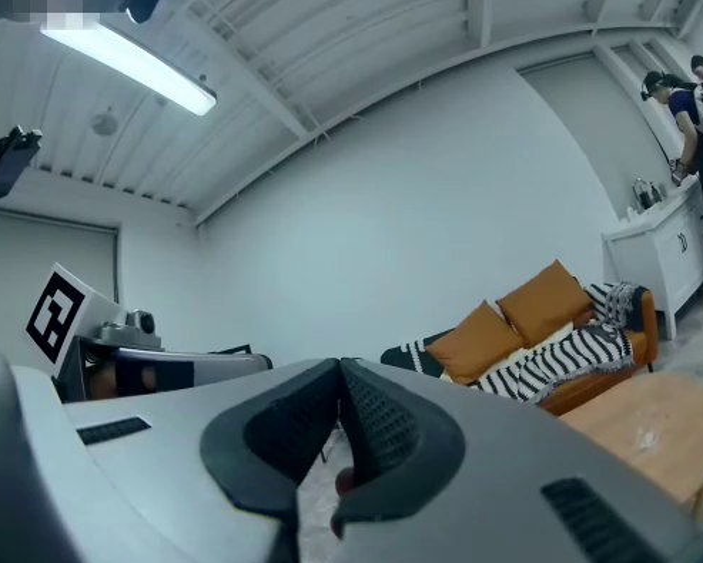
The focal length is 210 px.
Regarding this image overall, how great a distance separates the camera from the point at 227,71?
1.022 metres

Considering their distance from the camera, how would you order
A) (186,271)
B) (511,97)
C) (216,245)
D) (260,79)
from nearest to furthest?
1. (260,79)
2. (511,97)
3. (186,271)
4. (216,245)

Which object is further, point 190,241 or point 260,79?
point 190,241

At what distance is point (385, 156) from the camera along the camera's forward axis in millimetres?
1694

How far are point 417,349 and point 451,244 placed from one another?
32.51 inches

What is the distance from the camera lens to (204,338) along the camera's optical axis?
2235mm

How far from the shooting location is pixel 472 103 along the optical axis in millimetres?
1395

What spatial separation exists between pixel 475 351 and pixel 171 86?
2.435m

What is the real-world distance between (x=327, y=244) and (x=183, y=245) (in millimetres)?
1939

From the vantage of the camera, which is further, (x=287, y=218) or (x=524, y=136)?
(x=287, y=218)

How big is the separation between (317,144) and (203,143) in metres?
1.152

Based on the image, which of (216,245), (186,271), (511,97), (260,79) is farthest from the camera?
(216,245)

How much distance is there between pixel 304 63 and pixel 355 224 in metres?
1.429

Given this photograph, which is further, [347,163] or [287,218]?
[287,218]

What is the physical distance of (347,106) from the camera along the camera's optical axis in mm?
1595

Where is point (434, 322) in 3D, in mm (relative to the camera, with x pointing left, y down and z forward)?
(-621, 319, 1592)

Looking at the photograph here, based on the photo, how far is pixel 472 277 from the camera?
1.487 meters

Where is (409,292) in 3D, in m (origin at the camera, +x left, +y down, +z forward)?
(-0.450, 0.092, 1.654)

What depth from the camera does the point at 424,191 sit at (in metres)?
1.596

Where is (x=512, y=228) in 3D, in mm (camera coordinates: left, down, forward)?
(-1198, -359, 1371)

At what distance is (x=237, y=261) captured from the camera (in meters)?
2.312

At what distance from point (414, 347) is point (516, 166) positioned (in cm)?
162.5

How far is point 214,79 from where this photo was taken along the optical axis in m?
1.032
